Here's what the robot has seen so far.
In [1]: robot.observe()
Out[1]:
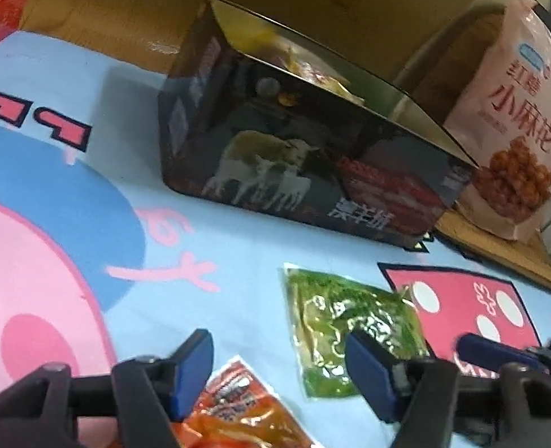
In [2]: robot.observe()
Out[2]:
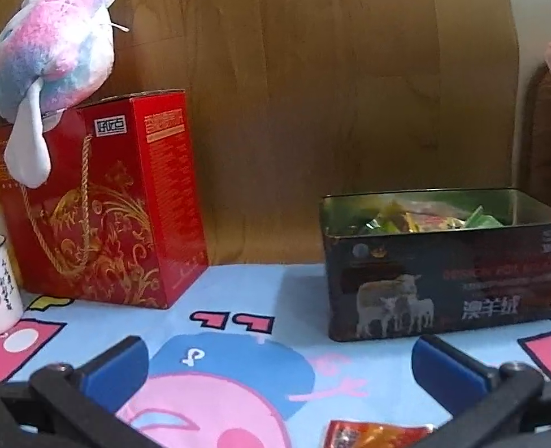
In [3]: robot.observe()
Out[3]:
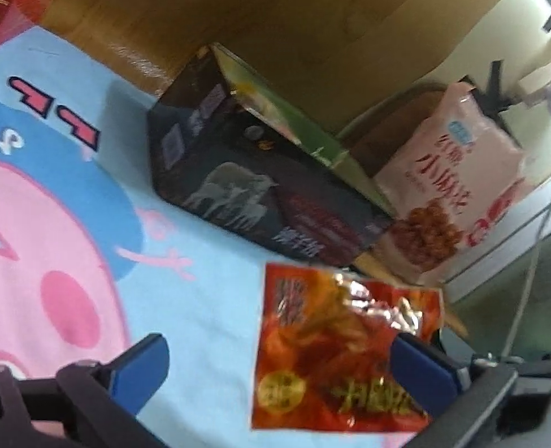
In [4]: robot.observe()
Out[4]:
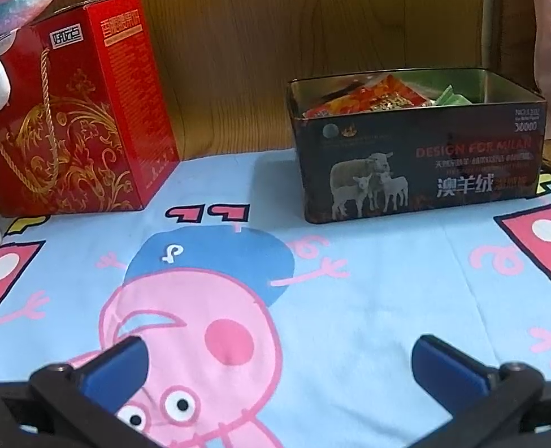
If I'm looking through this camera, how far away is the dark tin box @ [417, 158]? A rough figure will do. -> 0.29 m
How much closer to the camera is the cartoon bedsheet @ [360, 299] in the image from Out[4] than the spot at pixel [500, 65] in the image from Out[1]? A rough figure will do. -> 0.10 m
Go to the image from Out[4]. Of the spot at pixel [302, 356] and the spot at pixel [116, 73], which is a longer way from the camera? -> The spot at pixel [116, 73]
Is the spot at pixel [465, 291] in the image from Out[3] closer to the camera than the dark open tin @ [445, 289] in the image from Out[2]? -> No
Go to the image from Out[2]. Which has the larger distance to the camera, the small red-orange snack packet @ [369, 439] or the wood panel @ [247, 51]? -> The wood panel
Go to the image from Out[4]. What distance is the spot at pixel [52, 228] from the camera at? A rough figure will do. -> 0.38 m
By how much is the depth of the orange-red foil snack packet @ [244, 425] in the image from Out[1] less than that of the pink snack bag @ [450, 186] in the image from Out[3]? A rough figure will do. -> 0.34 m
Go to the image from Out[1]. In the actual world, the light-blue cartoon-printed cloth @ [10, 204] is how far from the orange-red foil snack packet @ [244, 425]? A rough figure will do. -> 0.13 m
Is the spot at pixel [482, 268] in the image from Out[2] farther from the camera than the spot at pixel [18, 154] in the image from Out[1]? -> Yes
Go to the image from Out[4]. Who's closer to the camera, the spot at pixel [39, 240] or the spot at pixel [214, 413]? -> The spot at pixel [214, 413]
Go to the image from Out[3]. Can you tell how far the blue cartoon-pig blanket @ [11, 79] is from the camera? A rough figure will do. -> 0.22 m
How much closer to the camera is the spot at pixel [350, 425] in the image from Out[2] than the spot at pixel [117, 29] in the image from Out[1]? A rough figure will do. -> 0.09 m
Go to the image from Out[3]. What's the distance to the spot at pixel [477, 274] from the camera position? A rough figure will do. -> 0.71 m
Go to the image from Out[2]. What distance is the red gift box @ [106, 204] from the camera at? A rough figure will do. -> 0.36 m
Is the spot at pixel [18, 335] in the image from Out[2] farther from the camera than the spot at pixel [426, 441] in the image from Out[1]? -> Yes
